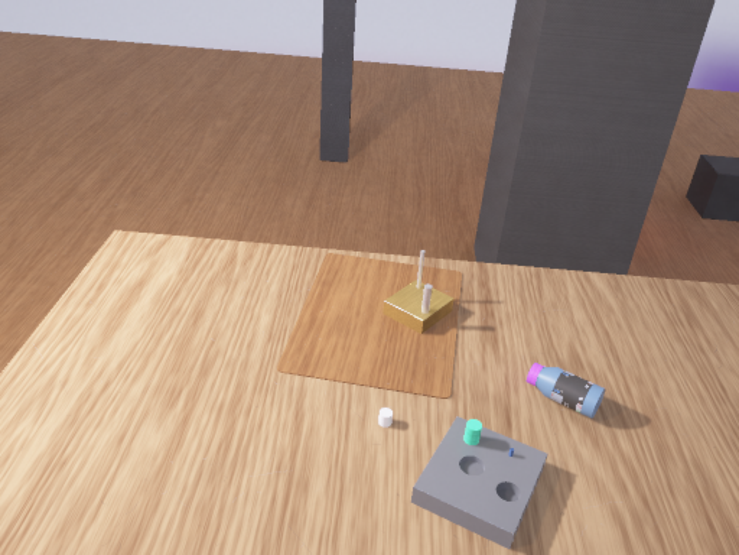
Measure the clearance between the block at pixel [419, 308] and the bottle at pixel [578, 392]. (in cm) 17.5 centimeters
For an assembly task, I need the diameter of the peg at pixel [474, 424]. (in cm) 1.9 centimeters
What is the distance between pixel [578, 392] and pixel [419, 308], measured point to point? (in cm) 27.0 centimeters
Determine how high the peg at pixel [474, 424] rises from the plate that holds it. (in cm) 2.5 centimeters
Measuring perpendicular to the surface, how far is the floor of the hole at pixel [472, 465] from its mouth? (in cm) 0.8 centimeters
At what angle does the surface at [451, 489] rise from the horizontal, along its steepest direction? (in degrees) 0 deg
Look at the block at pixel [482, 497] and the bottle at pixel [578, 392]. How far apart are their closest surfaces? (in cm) 10.8 centimeters
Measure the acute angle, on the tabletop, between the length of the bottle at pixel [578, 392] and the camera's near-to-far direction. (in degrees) 56 deg
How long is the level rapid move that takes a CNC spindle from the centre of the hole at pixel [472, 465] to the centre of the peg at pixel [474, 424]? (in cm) 4.1 centimeters
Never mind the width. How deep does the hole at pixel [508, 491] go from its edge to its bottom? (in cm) 1.3 centimeters
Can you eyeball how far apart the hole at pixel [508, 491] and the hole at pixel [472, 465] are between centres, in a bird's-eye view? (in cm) 5.1 centimeters
